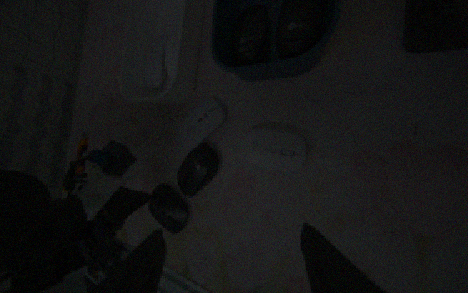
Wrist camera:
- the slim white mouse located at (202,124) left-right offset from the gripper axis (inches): left: 2
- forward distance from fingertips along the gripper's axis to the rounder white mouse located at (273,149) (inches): 5
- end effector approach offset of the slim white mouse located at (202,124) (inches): 8
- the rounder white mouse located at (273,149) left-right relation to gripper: right
